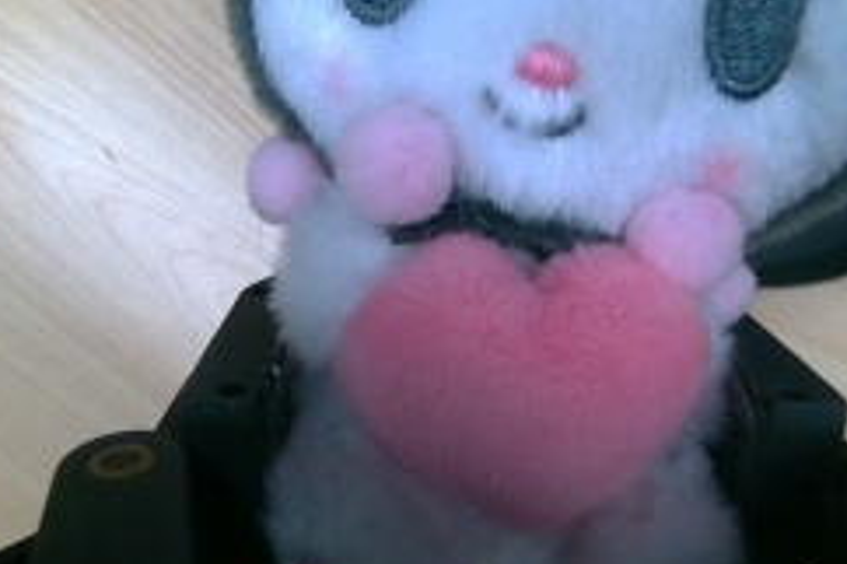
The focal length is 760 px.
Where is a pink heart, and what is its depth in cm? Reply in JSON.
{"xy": [523, 380], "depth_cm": 6.8}
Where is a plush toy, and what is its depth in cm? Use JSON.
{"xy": [572, 68], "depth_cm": 6.7}
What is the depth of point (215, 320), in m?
0.257
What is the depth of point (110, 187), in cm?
25.1
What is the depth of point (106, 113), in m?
0.246
